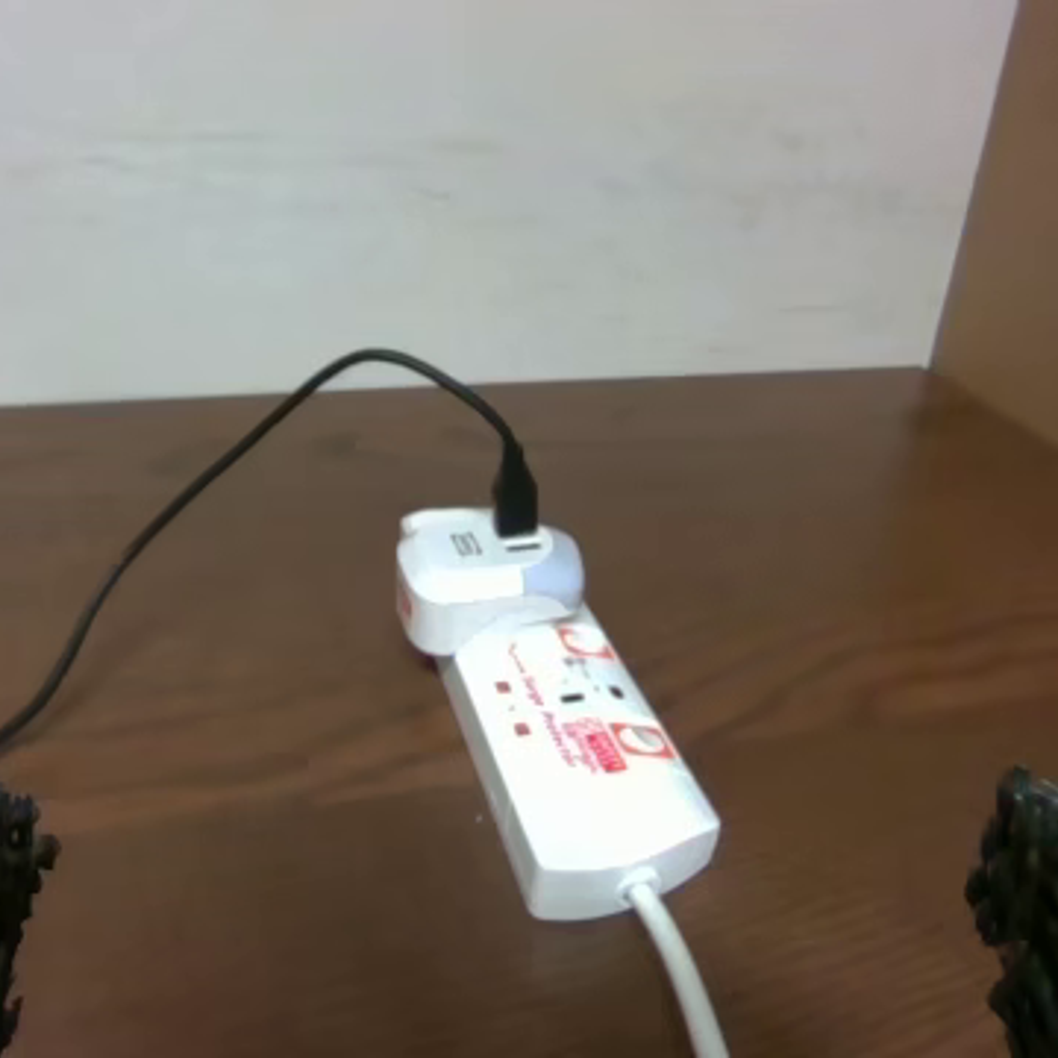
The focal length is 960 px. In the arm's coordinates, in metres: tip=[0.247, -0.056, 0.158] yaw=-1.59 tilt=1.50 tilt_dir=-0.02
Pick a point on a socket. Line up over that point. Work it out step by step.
Socket: pixel (568, 756)
Where the gripper would land: below the image
Gap right in the image ≈ 0.028 m
Gap up in the image ≈ 0.159 m
Image right, in the arm's axes = (cos(yaw), sin(yaw)) = (cos(-1.59), sin(-1.59)) = (-0.019, -1.000)
Image up, in the arm's axes = (-sin(yaw), cos(yaw)) = (1.000, -0.019)
Move = gap right · image right + gap up · image up = 0.028 · (-0.019, -1.000) + 0.159 · (1.000, -0.019) = (0.158, -0.031) m
Goal = tip + move = (0.247, -0.056) + (0.158, -0.031) = (0.405, -0.087) m
Length of the move = √(0.158² + (-0.031)²) = 0.161 m
Lined up to begin with (within 0.02 m)? 0.161 ≥ 0.02, so no
